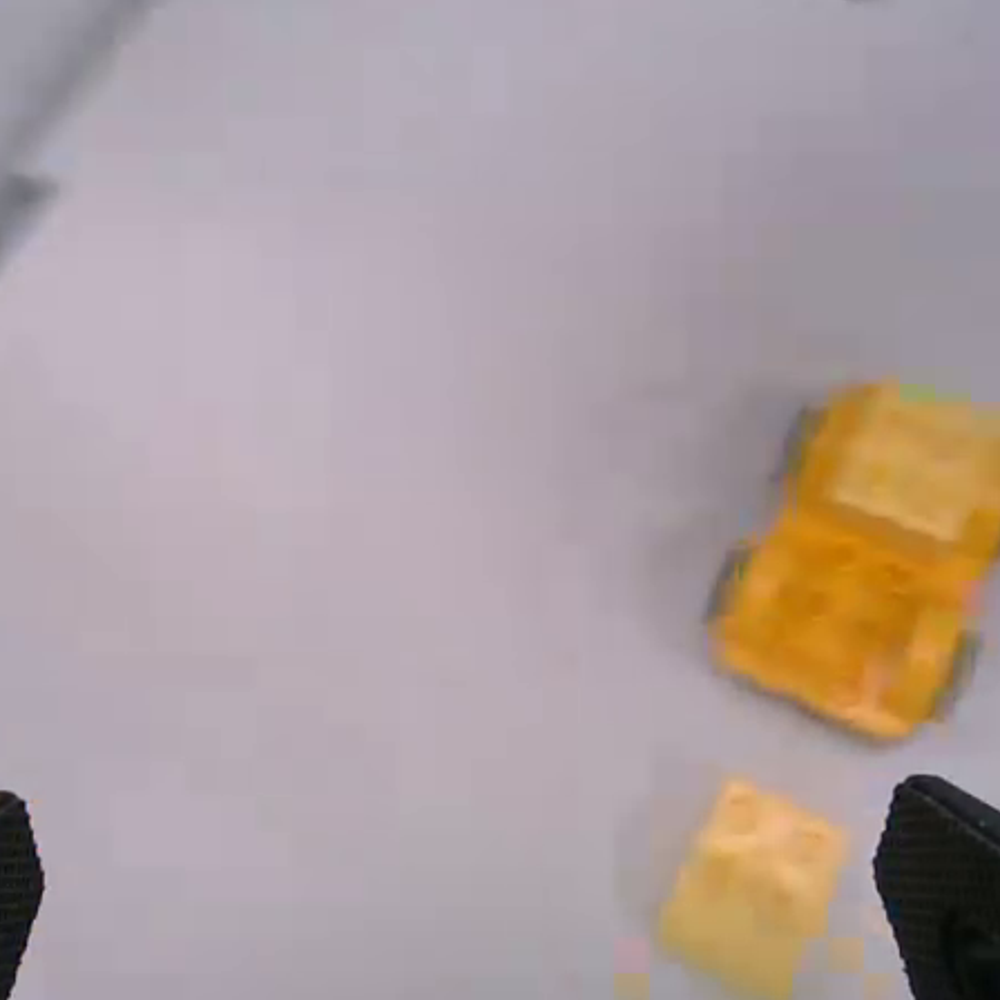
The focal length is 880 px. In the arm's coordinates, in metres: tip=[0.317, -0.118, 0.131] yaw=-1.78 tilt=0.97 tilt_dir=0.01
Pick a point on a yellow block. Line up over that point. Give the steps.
Yellow block: pixel (755, 891)
Where the gripper would land: (647, 910)
Error right in the image ≈ 0.029 m
Error up in the image ≈ 0.002 m
Image right, in the arm's axes = (cos(yaw), sin(yaw)) = (cos(-1.78), sin(-1.78)) = (-0.208, -0.978)
Image up, in the arm's axes = (-sin(yaw), cos(yaw)) = (0.978, -0.208)
Move = error right * image right + error up * image up = 0.029 * (-0.208, -0.978) + 0.002 * (0.978, -0.208) = (-0.004, -0.029) m
New position = tip + move = (0.317, -0.118) + (-0.004, -0.029) = (0.313, -0.147) m
Distance to move = sqrt((-0.004)^2 + (-0.029)^2) = 0.029 m
Lined up before the move (within 0.02 m)? 0.029 >= 0.02, so no
